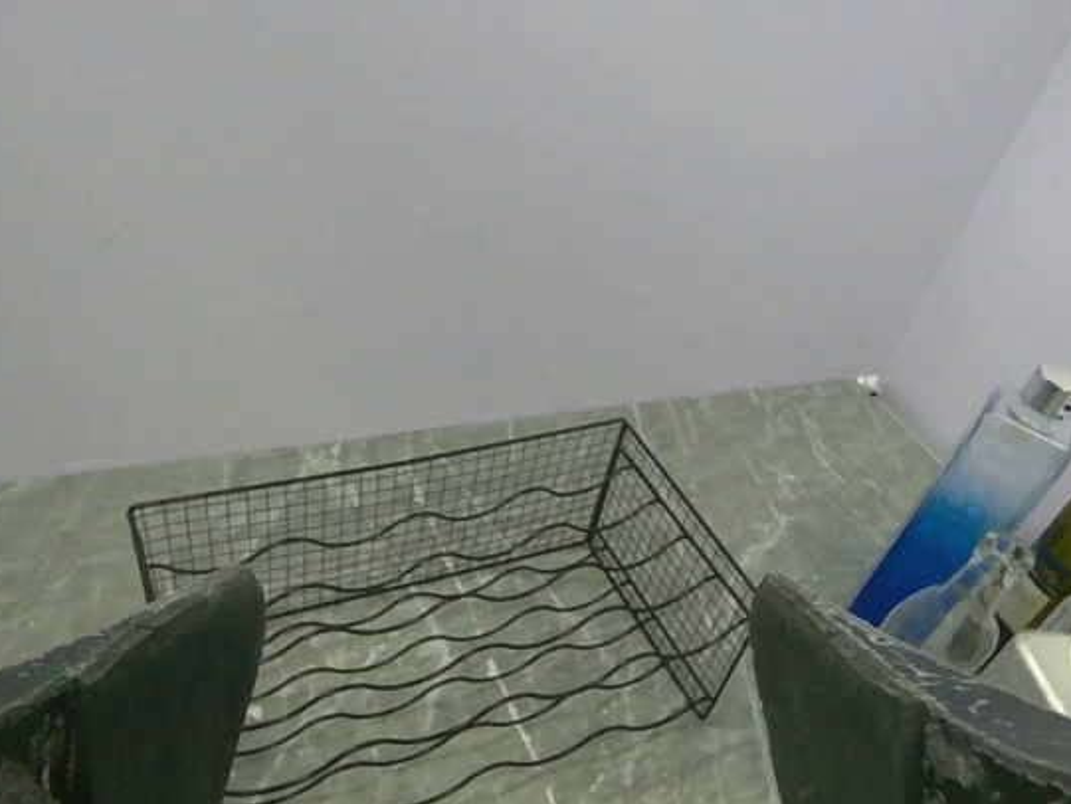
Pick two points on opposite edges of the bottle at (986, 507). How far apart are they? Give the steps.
Real size ~ 5.9 cm
Edges: (939, 475), (1015, 526)
Size in pixels = sqrt((1015 - 939)**2 + (526 - 475)**2) = 92 px
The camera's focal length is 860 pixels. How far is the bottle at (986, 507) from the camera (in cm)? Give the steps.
Depth = focal length * real size / size in pixels = 860 * 5.9 / 92 = 55.2 cm
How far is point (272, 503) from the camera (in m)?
0.750
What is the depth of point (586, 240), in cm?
78.4
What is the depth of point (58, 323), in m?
0.645
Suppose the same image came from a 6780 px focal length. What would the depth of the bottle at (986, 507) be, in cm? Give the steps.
Depth = focal length * real size / size in pixels = 6780 * 5.9 / 92 = 434.8 cm
